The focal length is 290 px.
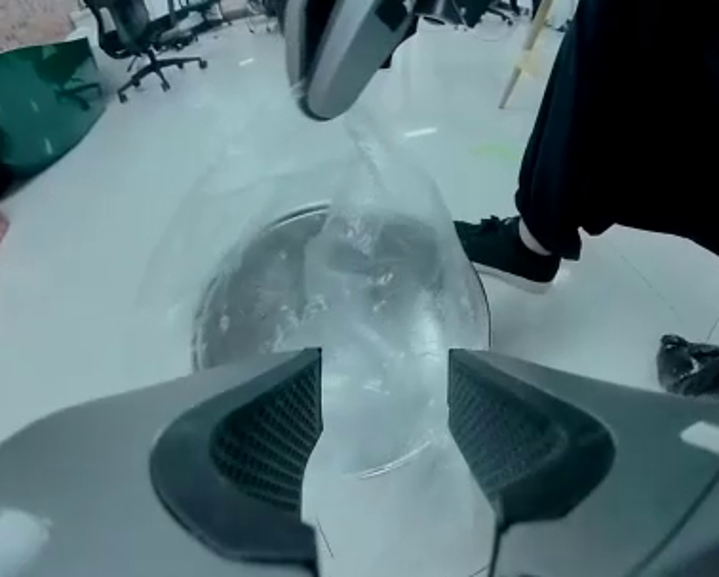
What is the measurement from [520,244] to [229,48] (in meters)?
2.847

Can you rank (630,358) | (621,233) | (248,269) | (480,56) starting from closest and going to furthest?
(248,269)
(630,358)
(621,233)
(480,56)

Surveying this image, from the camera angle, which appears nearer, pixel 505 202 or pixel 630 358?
pixel 630 358

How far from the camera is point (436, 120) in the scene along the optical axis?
3.027ft

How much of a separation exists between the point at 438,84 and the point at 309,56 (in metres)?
1.347

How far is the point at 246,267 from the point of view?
283mm

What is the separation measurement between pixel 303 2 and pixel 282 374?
19.9 cm

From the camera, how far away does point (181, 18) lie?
125.7 cm

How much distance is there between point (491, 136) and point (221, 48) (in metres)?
2.637

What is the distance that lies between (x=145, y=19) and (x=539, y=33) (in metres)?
2.147

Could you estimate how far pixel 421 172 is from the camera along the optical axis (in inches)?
29.89

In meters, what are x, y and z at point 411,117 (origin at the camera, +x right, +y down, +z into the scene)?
(0.197, -0.647, 0.947)

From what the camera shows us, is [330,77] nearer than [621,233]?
Yes

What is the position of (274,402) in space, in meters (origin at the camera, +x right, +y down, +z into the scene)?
(-0.021, 0.029, 0.072)

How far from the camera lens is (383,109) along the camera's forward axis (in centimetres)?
99.1

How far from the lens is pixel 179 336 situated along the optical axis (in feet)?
1.841

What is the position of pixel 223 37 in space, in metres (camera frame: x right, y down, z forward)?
(-1.607, -2.655, 2.245)

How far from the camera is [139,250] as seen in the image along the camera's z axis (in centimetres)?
69.0

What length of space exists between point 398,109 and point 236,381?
118.3 cm

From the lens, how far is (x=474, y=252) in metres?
0.544

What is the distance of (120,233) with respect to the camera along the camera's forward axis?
2.405 ft

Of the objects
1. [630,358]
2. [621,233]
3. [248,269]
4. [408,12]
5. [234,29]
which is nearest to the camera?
[408,12]

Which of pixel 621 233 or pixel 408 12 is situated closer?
pixel 408 12
